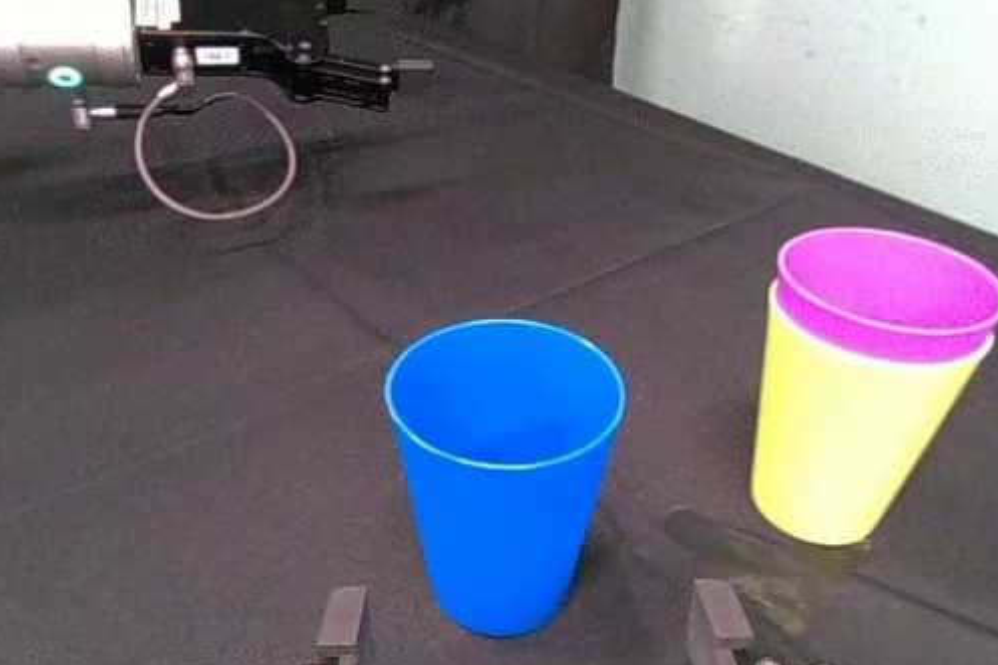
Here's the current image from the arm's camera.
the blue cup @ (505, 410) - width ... 0.056 metres
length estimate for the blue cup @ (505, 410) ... 0.091 metres
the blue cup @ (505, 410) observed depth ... 0.254 metres
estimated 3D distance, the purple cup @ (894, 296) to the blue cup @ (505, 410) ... 0.136 metres
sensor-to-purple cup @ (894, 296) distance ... 0.262 metres
